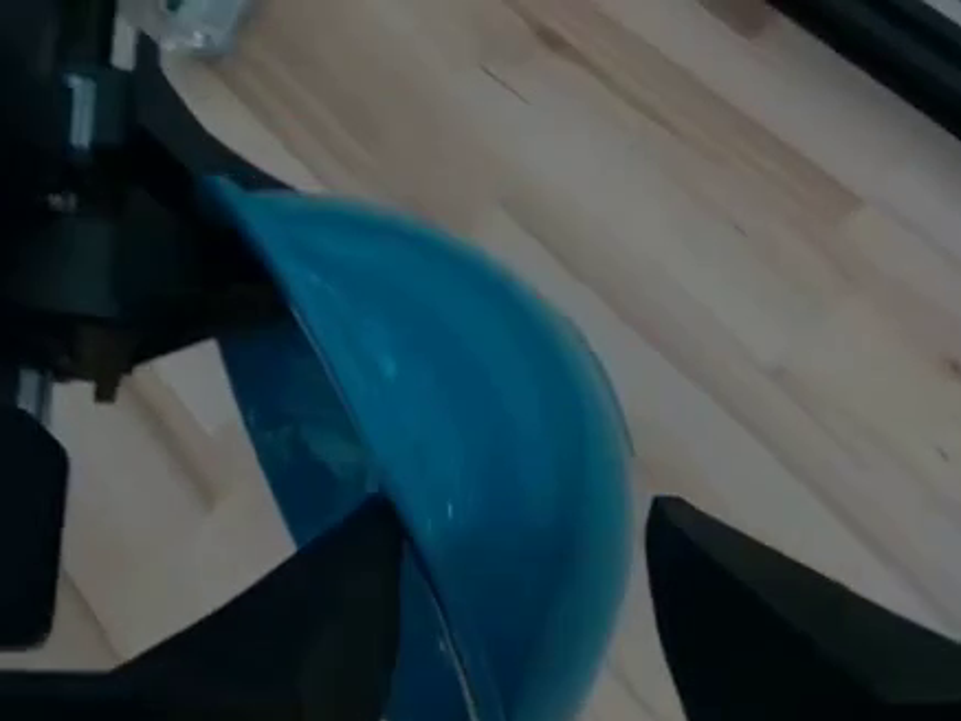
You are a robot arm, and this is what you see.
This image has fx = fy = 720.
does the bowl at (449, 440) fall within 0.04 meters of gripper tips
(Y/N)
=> Y
